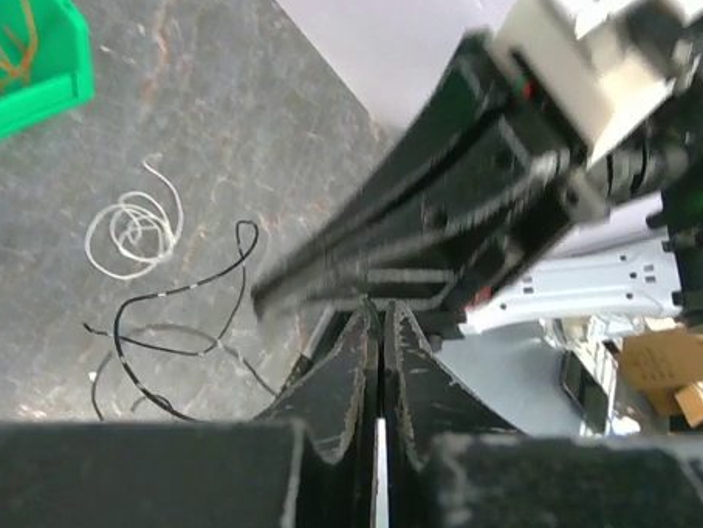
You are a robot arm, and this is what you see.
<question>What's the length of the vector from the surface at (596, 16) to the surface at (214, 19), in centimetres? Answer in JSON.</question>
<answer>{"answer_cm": 57.0}</answer>
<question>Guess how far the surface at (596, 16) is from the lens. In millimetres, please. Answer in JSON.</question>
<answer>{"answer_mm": 150}</answer>
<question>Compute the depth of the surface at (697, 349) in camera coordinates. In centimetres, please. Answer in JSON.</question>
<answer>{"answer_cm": 257.1}</answer>
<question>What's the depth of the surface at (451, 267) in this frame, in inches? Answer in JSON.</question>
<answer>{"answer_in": 9.8}</answer>
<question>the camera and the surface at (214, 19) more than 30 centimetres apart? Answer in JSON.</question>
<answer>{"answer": true}</answer>
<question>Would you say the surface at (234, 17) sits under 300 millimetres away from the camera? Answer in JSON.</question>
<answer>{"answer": false}</answer>
